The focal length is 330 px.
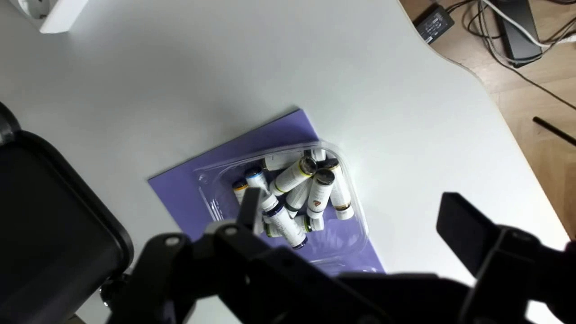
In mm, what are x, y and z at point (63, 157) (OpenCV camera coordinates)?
(-341, -9, 498)

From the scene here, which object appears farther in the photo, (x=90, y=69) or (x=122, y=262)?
(x=122, y=262)

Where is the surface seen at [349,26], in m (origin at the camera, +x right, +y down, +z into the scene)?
(0.064, -0.145, 0.350)

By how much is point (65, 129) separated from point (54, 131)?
21 mm

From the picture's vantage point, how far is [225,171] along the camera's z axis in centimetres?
44.8

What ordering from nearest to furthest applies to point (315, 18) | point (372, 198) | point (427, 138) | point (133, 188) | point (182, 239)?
point (182, 239)
point (315, 18)
point (427, 138)
point (372, 198)
point (133, 188)

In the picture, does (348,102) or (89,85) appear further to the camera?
(89,85)

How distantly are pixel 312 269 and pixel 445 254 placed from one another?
1.357 ft

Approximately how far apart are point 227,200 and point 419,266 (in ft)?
0.92

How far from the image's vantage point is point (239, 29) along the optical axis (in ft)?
1.22

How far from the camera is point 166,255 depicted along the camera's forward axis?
3.95 inches

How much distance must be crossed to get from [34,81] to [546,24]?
1301 mm

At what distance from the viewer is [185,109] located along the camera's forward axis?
426 mm

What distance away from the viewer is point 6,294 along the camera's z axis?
1.316ft

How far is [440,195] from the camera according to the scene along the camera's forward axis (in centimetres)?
40.7

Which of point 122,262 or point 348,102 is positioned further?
point 122,262

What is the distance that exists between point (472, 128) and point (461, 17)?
0.87 m

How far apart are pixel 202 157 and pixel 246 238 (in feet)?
1.16

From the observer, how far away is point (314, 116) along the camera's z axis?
397mm

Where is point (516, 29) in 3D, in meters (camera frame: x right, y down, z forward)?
(0.695, -0.411, 1.012)

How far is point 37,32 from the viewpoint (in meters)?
0.42

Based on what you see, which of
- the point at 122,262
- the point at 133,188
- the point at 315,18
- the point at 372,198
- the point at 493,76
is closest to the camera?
the point at 315,18

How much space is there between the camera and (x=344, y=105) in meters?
0.39
